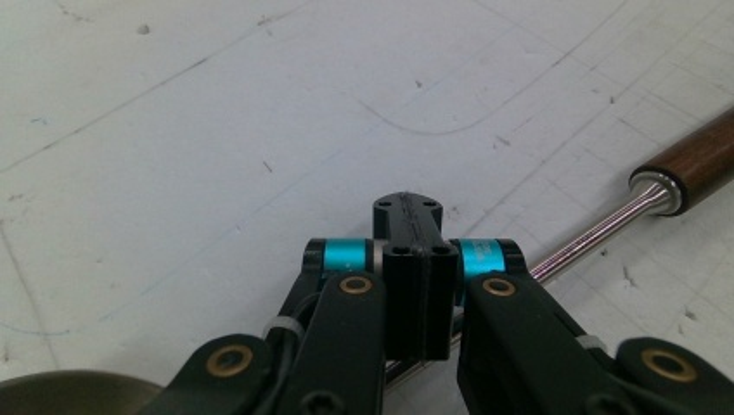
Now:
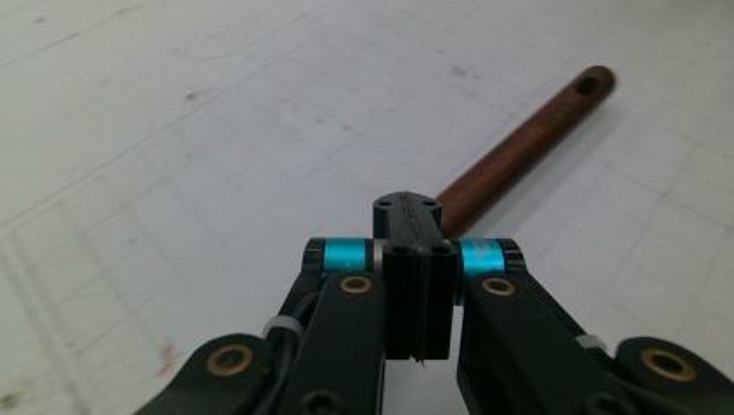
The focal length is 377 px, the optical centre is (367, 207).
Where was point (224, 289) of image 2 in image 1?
out of view
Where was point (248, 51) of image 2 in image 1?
[495, 122]
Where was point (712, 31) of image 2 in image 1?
out of view
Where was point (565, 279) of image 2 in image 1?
out of view
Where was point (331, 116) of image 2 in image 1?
[708, 302]
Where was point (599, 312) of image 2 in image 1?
out of view
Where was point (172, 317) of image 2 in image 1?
out of view
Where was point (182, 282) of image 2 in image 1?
out of view
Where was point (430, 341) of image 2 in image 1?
on the gripper
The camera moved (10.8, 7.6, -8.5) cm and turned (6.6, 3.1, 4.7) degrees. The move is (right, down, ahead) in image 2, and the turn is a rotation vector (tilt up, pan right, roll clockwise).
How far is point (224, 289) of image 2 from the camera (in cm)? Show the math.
Match in image 1: out of view, so can't triangulate
Estimated depth: about 13.9 cm
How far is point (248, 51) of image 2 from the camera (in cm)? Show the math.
Match in image 1: (495, 122)
Lens distortion: small
Without the rotation = (495, 122) rotated by (-6.6, -3.1, -4.7) degrees = (465, 159)
Parallax in x = 465 - 248 = 217 px
Pixels from centre = 465 - 367 = 98 px
Depth = (focal length * move right - pixels from centre * move ahead) / parallax = (377 * 10.8 - 98 * (-8.5)) / 217 = (4071.6 - (-833)) / 217 = 4904.6 / 217 = 22.6 cm
